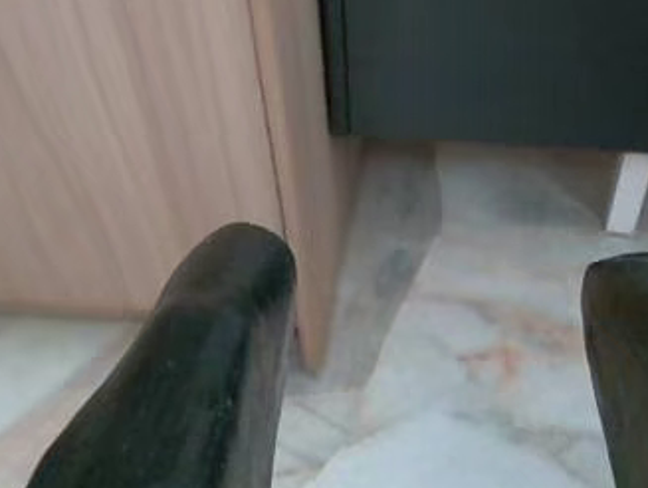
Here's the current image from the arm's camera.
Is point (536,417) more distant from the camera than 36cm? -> Yes.
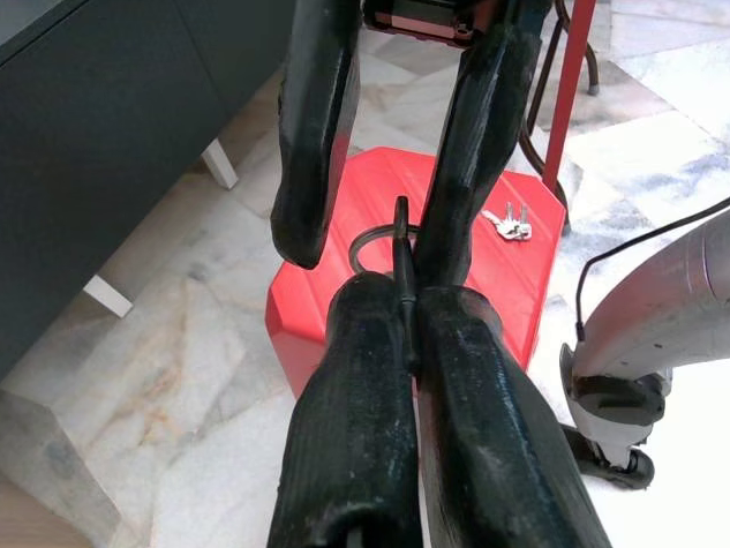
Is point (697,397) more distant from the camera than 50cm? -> Yes.
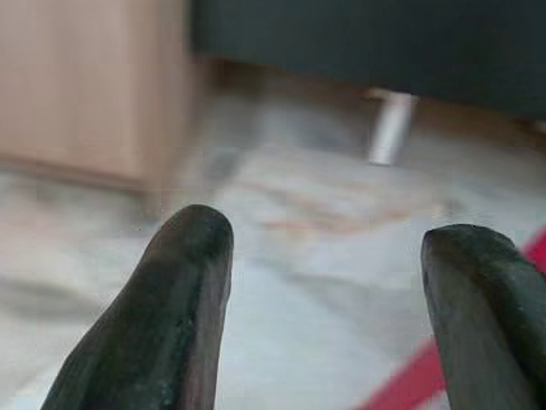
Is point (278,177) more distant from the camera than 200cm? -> No.
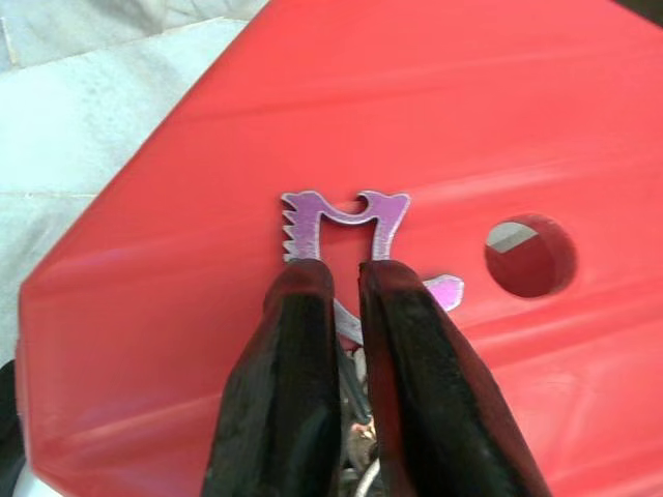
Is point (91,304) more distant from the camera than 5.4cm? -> Yes.
